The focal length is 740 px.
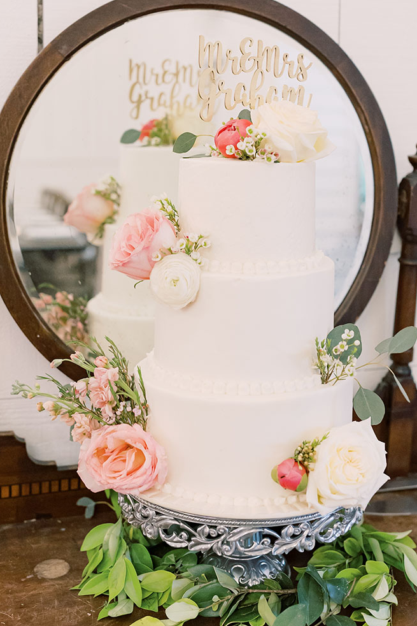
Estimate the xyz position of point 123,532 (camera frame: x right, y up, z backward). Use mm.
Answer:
(-131, -337, -1133)

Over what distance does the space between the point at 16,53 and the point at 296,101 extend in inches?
19.2

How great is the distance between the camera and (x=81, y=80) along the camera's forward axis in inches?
48.1

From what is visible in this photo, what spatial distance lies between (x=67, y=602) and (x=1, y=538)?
0.24 m

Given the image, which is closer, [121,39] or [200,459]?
[200,459]

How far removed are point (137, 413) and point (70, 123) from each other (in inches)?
20.2

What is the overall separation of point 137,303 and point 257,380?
379 millimetres

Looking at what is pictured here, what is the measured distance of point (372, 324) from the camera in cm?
153

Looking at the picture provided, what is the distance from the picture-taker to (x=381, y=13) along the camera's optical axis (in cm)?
143

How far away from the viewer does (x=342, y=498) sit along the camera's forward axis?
3.07 feet

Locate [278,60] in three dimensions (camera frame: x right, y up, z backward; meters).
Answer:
(0.12, 0.42, -1.22)

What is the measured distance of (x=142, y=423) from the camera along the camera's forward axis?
3.42 feet

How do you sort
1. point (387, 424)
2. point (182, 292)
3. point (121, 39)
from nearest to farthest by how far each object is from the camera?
point (182, 292), point (121, 39), point (387, 424)

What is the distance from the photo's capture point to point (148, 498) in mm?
993

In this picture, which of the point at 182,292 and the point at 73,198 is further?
the point at 73,198

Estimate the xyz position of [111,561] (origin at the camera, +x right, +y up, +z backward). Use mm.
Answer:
(-146, -373, -1109)

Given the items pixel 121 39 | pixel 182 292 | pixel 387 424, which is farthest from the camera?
pixel 387 424

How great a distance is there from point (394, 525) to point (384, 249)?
516 millimetres

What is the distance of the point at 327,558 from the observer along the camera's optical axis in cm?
112

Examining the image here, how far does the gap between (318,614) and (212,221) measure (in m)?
0.55

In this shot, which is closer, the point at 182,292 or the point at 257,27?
the point at 182,292

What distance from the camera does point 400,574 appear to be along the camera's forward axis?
1.19 meters

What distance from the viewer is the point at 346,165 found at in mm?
1394
